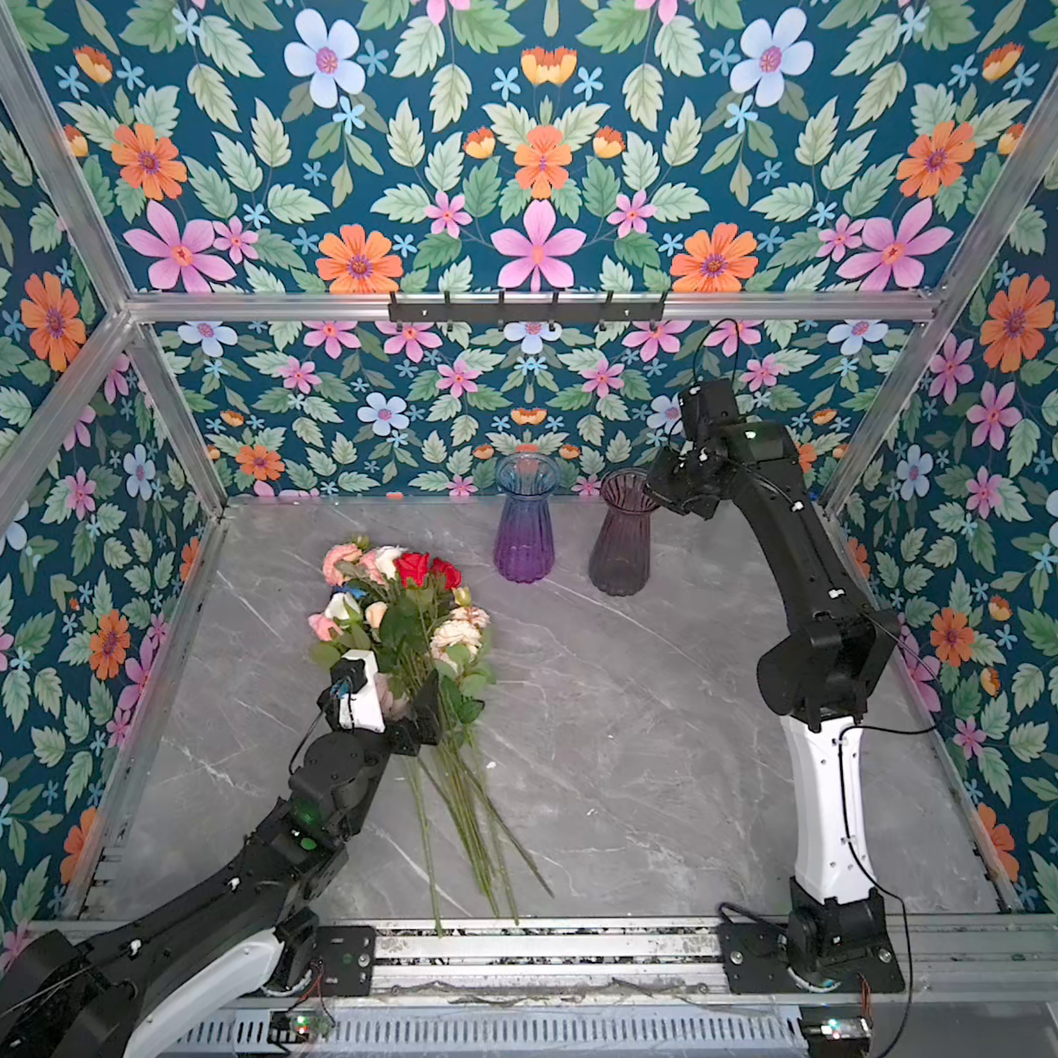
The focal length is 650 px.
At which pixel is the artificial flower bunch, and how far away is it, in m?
(406, 616), 0.967 m
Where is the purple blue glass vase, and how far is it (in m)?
(524, 519), 0.970 m
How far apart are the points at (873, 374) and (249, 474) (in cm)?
109.7
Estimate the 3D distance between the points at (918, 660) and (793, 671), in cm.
58.0
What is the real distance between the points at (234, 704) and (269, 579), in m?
0.23
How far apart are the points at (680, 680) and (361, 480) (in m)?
0.67
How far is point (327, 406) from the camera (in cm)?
109.9
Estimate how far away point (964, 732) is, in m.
0.94
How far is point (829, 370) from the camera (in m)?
1.05
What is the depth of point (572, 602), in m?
1.08
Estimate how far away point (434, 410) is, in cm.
111.1
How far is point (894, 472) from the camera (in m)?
1.09
